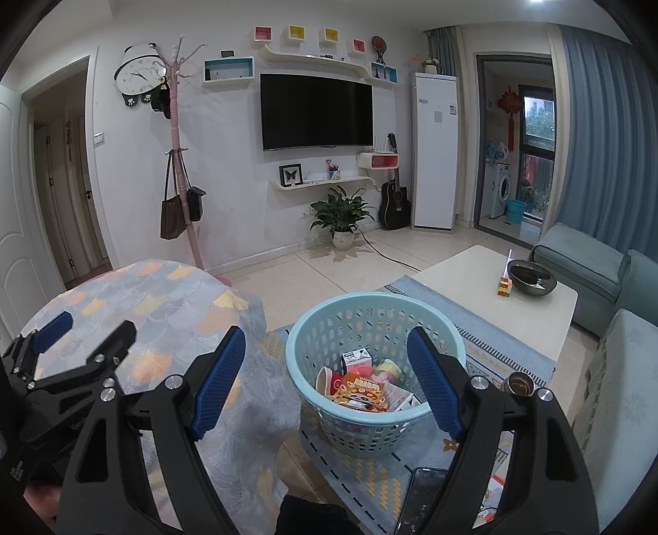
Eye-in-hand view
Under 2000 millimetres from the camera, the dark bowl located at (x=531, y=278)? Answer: Yep.
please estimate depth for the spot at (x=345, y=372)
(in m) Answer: About 0.484 metres.
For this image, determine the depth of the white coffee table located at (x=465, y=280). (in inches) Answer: About 37.8 inches.
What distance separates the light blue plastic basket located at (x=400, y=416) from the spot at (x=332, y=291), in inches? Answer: About 56.3 inches.
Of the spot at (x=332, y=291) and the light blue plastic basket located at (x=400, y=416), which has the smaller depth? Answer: The light blue plastic basket located at (x=400, y=416).
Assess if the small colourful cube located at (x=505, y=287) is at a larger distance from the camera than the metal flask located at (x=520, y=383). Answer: Yep.
